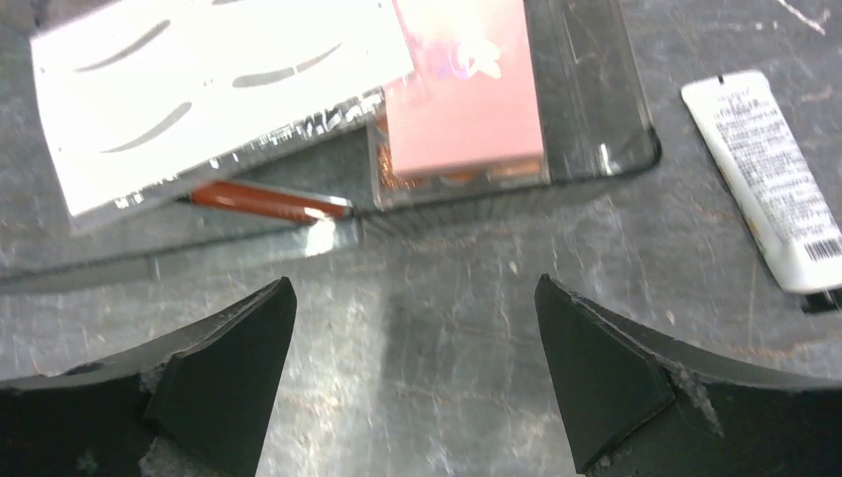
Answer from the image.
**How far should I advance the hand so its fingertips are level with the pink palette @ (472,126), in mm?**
40 mm

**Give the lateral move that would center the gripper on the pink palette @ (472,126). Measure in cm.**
2.0 cm to the right

